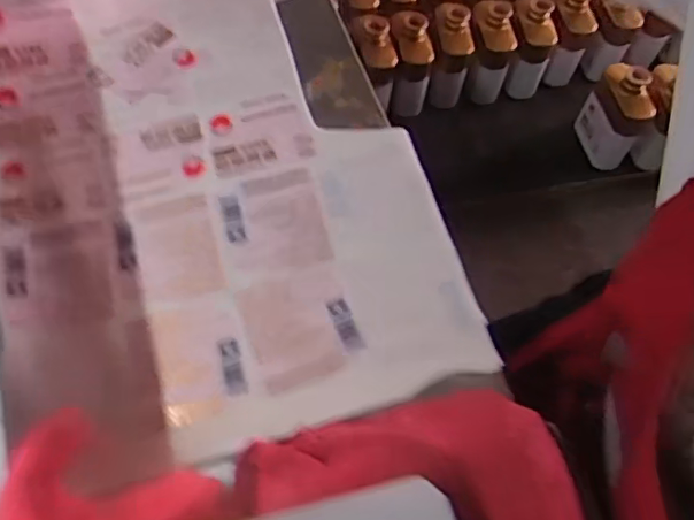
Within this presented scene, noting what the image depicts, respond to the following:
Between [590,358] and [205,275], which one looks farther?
[590,358]

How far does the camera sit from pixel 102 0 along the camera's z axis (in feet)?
1.66

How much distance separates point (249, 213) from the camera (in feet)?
1.48

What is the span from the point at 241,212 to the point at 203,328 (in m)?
0.09

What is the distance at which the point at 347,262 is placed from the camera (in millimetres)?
434

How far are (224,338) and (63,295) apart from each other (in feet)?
0.36

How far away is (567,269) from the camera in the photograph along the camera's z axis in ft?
3.54

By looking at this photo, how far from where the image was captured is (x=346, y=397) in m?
0.39

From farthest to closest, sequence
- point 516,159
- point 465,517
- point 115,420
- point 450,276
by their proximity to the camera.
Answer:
point 516,159
point 450,276
point 115,420
point 465,517

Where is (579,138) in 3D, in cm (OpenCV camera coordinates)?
(40.5, -21.1, 112.4)

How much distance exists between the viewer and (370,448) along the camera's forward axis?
347mm

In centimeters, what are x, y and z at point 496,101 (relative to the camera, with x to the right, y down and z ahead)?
(26.2, -27.6, 112.8)

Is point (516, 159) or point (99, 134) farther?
point (516, 159)

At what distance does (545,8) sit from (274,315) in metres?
0.85

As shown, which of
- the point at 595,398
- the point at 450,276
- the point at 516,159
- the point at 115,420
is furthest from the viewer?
the point at 516,159

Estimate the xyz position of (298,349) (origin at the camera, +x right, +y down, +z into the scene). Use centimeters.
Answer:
(-3.1, 5.6, 40.6)

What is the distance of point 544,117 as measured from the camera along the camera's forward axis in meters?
1.14

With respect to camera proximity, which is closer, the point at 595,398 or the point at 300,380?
the point at 300,380

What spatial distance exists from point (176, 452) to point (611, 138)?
0.88 meters

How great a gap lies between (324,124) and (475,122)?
688 mm

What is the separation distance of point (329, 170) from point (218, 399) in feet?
0.58

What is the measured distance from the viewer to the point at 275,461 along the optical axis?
14.02 inches

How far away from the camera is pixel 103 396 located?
39.4cm
